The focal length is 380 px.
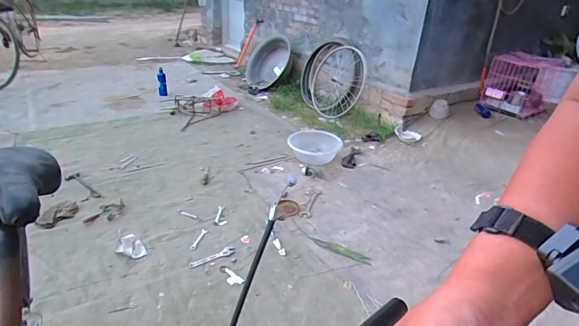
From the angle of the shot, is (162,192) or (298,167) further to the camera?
(298,167)

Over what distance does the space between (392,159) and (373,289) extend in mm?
1037

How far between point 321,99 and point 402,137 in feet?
2.377

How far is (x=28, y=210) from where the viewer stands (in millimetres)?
450

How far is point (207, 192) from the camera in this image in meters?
1.957

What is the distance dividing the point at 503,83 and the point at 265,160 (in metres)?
1.679

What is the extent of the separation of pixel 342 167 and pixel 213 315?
45.97 inches

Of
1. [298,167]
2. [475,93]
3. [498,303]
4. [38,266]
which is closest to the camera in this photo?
[498,303]

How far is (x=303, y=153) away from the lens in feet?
7.336

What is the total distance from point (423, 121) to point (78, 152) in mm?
2158

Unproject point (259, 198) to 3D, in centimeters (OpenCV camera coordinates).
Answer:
(-15.2, 18.0, 189.5)

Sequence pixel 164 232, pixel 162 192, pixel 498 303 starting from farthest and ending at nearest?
1. pixel 162 192
2. pixel 164 232
3. pixel 498 303

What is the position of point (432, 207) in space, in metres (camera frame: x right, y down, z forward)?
(0.724, 0.224, 1.903)

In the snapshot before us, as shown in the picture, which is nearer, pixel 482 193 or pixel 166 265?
pixel 166 265

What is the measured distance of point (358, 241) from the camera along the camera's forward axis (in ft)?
5.394

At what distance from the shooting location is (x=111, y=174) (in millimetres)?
2039

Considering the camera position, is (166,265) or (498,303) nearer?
(498,303)

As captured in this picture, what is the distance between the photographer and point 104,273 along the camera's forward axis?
1.391 m

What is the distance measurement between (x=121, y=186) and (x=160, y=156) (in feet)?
1.116

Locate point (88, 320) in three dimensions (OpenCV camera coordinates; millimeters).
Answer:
(-643, 504, 1206)

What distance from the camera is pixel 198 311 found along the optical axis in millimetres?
1267

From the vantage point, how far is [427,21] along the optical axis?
2119mm

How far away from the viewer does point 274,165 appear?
7.068 ft
